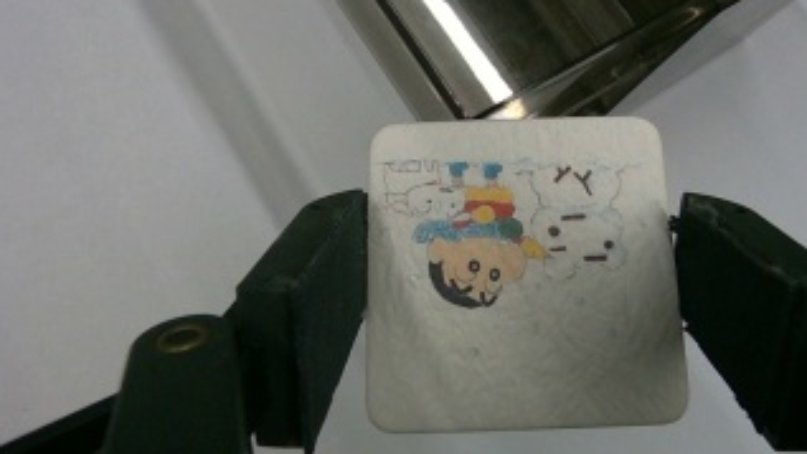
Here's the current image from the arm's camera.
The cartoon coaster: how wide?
Approximately 5.1 cm.
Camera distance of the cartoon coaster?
Approximately 8.9 cm.
